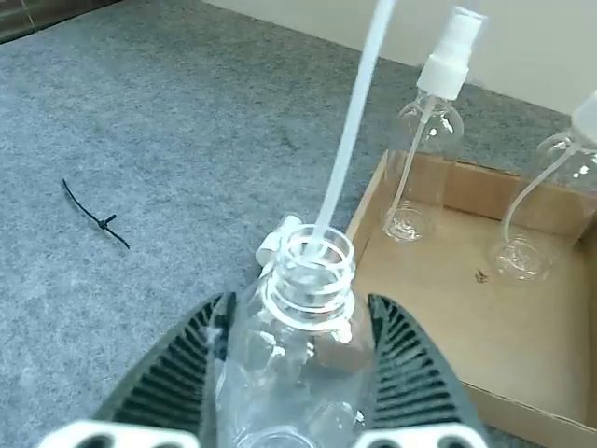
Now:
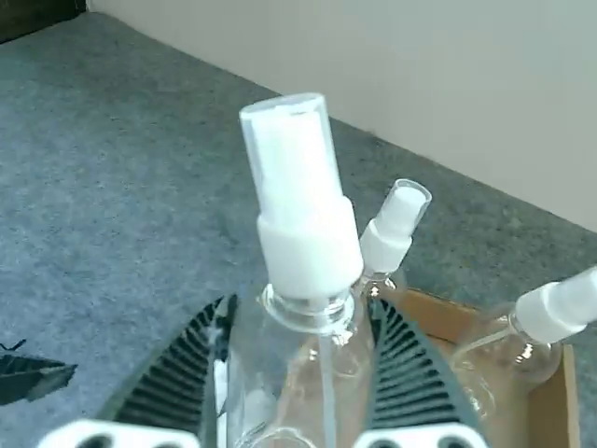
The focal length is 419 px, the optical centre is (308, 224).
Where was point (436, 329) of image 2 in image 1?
[491, 206]
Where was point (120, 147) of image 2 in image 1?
[190, 83]
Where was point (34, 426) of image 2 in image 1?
[123, 277]
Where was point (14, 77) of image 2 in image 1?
[95, 37]
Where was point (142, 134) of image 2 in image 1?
[208, 73]
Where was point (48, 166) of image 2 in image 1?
[128, 97]
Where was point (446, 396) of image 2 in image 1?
on the gripper
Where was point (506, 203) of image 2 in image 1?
[560, 117]
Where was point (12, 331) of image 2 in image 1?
[103, 211]
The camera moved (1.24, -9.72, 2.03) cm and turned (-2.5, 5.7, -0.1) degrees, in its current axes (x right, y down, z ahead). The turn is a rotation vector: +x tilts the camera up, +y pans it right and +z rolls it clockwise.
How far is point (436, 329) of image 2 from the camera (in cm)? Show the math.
In image 1: (491, 206)
Lens distortion: small
Without the rotation = (491, 206) rotated by (2.5, -5.7, 0.1) degrees = (444, 189)
Shift in y = 189 - 329 = -140 px
Pixels from centre = 189 - 224 = -35 px
Depth = (focal length · move down - pixels from centre · move ahead) / shift = (419 · (-9.72) - (-35) · 2.03) / (-140) = (-4072.68 - (-71.05)) / (-140) = -4001.63 / (-140) = 28.6 cm
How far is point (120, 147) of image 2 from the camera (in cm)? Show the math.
In image 1: (190, 83)
Lens distortion: small
Without the rotation = (190, 83) rotated by (2.5, -5.7, 0.1) degrees = (141, 57)
Shift in y = 57 - 147 = -90 px
Pixels from centre = 57 - 224 = -167 px
Depth = (focal length · move down - pixels from centre · move ahead) / shift = (419 · (-9.72) - (-167) · 2.03) / (-90) = (-4072.68 - (-339.01)) / (-90) = -3733.67 / (-90) = 41.5 cm
